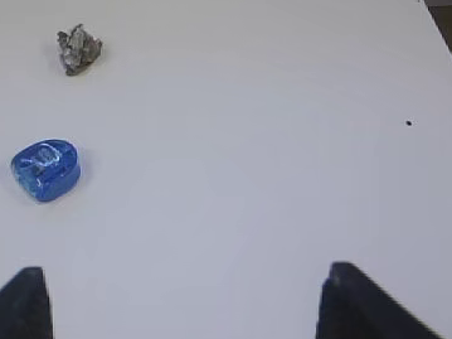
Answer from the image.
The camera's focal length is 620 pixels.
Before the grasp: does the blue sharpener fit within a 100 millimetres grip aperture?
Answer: yep
